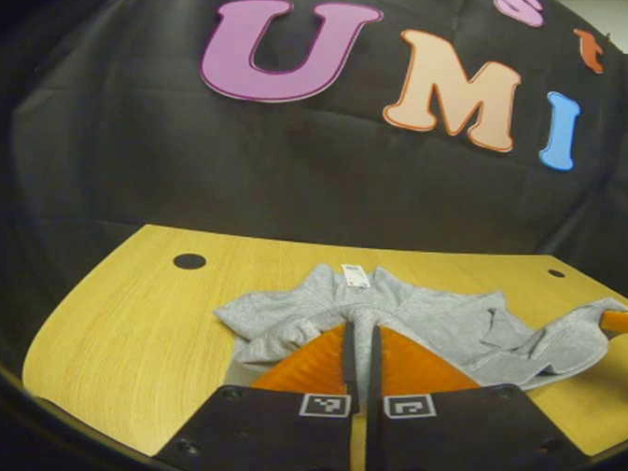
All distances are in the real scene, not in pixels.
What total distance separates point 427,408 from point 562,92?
85.6 cm

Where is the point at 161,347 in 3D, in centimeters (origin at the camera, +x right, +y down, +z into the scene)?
(-16.8, 13.6, 27.2)

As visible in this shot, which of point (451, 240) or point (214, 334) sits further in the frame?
point (451, 240)

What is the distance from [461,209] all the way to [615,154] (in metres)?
0.581

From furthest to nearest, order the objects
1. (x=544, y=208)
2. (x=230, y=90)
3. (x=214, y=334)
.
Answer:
(x=544, y=208) → (x=230, y=90) → (x=214, y=334)

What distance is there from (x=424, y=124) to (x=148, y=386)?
2.025ft

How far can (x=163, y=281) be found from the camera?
39.5 cm

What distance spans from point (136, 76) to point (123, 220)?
0.305 m

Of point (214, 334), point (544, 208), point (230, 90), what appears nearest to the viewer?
point (214, 334)

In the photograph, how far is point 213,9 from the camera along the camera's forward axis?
1.200 feet

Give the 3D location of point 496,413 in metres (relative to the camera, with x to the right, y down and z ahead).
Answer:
(0.044, 0.055, 0.054)

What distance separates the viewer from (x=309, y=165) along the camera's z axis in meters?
0.518

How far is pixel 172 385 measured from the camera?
0.225 metres

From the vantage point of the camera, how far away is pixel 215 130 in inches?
18.28

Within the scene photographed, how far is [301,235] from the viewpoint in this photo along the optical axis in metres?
0.588

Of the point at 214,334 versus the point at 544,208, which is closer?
the point at 214,334

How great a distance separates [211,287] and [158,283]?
0.081 meters

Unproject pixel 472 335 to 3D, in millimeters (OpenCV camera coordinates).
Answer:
(214, 165, 354)

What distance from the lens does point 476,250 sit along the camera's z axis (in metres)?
0.660

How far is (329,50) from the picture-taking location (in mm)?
421

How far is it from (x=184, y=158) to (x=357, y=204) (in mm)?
342

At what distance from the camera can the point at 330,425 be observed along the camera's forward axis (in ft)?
0.199

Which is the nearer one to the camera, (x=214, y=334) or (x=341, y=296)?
(x=214, y=334)
